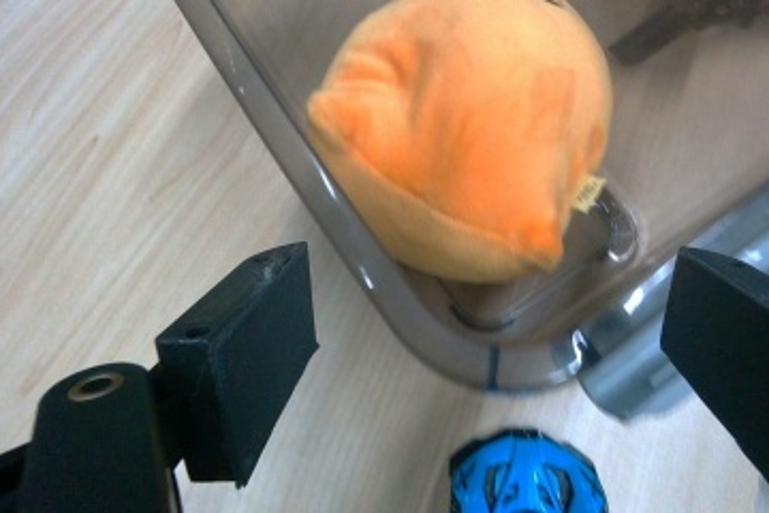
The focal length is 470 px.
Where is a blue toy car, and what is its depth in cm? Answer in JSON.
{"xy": [528, 475], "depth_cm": 19.6}
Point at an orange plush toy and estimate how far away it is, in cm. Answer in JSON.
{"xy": [464, 137], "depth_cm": 17.1}
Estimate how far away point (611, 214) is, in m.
0.259
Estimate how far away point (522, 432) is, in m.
0.209
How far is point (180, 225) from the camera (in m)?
0.265
